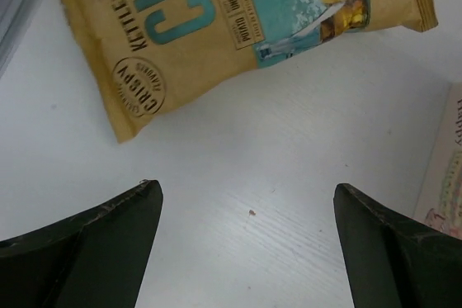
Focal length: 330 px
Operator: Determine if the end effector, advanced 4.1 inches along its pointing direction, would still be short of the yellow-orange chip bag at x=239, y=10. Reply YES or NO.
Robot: YES
